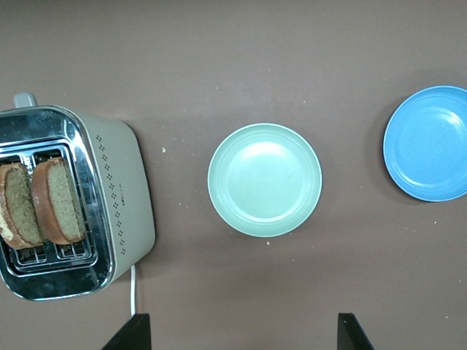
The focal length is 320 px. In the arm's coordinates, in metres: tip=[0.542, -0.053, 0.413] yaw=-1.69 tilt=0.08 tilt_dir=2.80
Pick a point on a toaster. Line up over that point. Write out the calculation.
Toaster: at (126, 188)
Spot straight below the gripper: (263, 197)
Gap right in the picture ≈ -0.203 m
Gap up in the picture ≈ 0.031 m
Picture right, in the arm's axes = (cos(yaw), sin(yaw)) = (cos(-1.69), sin(-1.69)) = (-0.119, -0.993)
Picture up, in the arm's axes = (-sin(yaw), cos(yaw)) = (0.993, -0.119)
Move = gap right · picture right + gap up · picture up = -0.203 · (-0.119, -0.993) + 0.031 · (0.993, -0.119) = (0.055, 0.198) m
Target = tip + move = (0.542, -0.053) + (0.055, 0.198) = (0.597, 0.145) m
Length of the move = √(0.055² + 0.198²) = 0.205 m
Lined up to begin with (within 0.02 m)? 0.205 ≥ 0.02, so no
